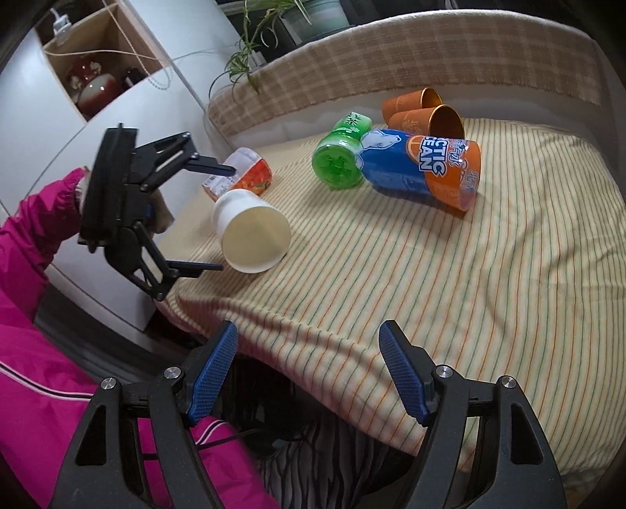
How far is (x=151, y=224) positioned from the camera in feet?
0.705

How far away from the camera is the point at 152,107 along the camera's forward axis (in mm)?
463

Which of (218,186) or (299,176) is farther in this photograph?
(299,176)

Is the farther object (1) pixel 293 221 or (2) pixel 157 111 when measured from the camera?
(2) pixel 157 111

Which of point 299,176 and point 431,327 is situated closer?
point 431,327

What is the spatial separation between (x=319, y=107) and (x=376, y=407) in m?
0.522

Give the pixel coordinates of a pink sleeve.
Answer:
(35, 226)

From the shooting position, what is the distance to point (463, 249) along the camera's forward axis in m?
0.168

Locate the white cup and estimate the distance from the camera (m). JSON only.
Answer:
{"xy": [250, 231], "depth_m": 0.231}

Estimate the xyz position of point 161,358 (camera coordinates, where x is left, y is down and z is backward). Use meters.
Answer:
(0.470, 0.311, -0.617)

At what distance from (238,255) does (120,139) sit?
159 mm

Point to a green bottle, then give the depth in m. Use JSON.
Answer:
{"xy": [342, 150], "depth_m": 0.250}

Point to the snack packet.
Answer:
(240, 176)

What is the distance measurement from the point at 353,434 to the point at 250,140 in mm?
717

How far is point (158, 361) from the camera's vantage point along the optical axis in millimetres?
610

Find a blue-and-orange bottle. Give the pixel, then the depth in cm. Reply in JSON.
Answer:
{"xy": [421, 167], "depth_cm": 18.2}

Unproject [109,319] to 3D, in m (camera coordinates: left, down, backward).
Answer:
(0.547, 0.162, -0.479)

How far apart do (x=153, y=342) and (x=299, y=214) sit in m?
0.628

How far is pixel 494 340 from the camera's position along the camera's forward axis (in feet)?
0.380

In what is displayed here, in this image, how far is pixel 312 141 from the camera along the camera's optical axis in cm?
45.0

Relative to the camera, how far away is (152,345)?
1.945ft

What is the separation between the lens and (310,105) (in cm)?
44.3
